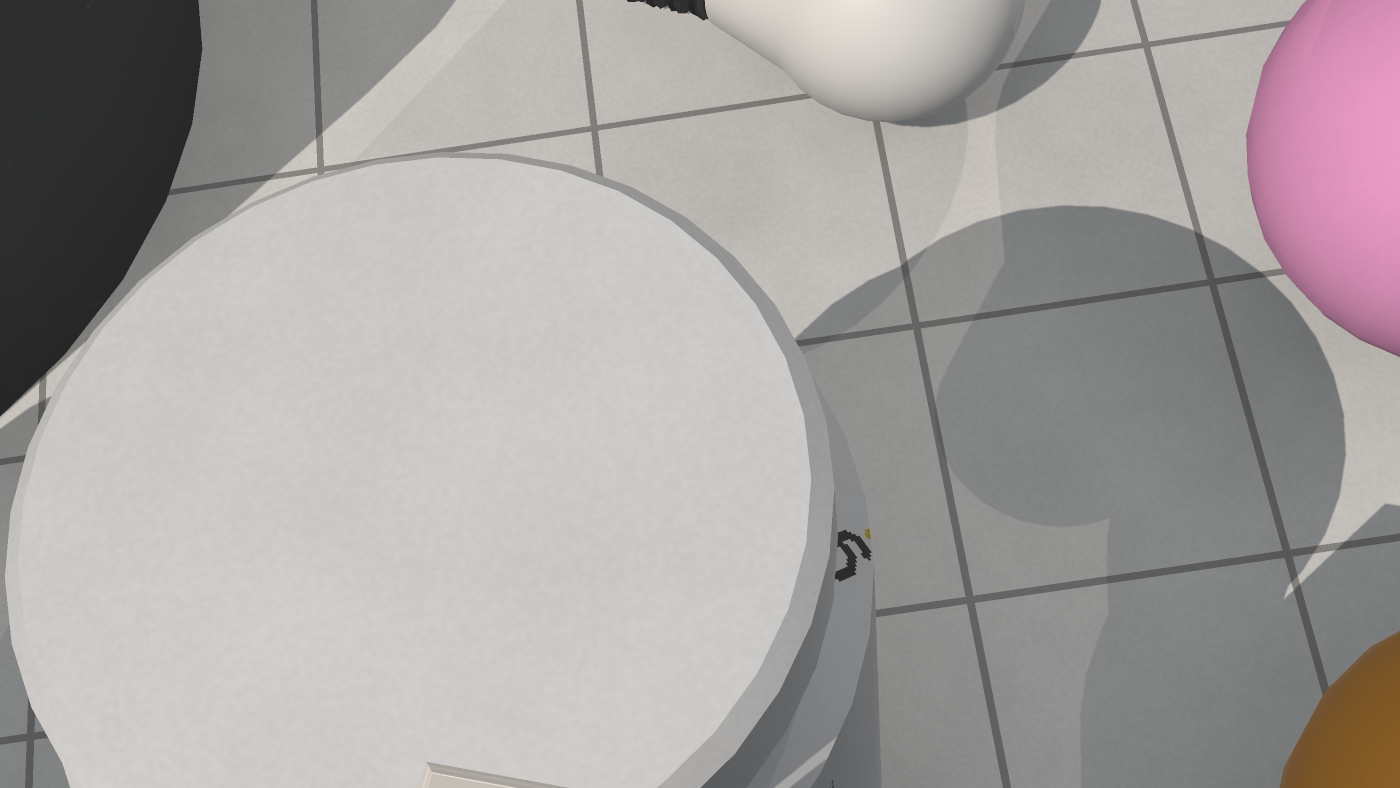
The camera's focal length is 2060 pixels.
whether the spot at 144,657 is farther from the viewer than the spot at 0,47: No.
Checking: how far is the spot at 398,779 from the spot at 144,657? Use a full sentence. Taking depth into account, the spot at 398,779 and the spot at 144,657 are 0.026 m apart.
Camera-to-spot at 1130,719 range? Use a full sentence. The distance from the camera to the spot at 1130,719 is 0.310 m.
